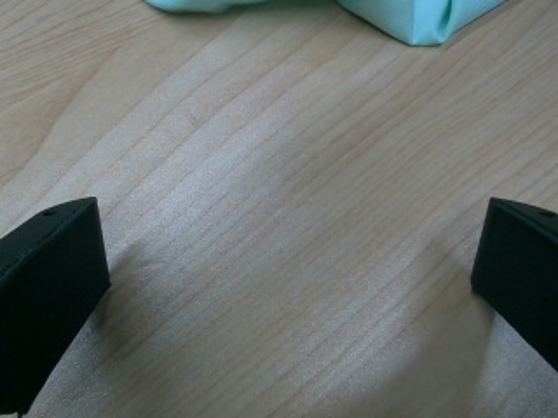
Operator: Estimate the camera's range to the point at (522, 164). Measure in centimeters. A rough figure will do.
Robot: That's 12 cm.
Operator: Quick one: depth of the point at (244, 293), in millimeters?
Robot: It's about 95 mm away.
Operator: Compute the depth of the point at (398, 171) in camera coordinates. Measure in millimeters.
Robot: It's 112 mm away.
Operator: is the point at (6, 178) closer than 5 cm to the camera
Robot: no
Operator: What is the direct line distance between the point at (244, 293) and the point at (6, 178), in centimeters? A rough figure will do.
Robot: Best guess: 8 cm.
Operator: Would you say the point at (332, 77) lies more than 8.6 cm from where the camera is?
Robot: yes
